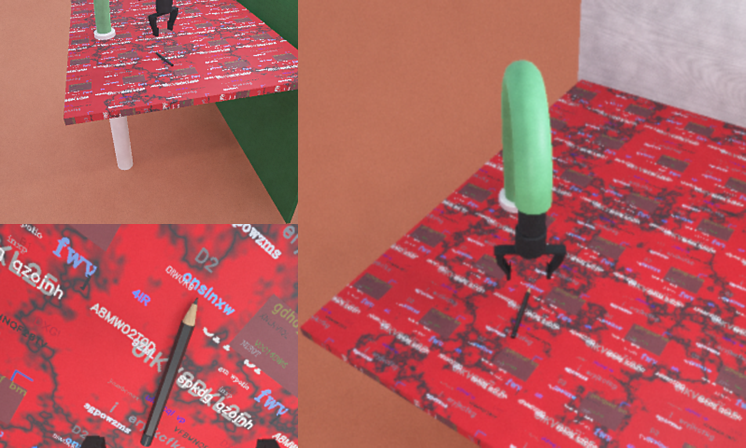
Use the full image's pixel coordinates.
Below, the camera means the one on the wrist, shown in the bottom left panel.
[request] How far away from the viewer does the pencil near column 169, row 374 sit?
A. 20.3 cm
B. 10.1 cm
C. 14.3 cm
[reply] A
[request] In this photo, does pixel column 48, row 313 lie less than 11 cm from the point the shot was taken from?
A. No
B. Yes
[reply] A
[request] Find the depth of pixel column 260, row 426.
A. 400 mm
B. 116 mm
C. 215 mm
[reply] C
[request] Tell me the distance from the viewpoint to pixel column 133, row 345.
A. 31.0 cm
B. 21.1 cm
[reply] B
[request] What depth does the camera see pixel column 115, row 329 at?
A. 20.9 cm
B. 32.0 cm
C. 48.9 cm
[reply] A
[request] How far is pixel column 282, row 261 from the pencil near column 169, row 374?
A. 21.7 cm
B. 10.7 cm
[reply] B
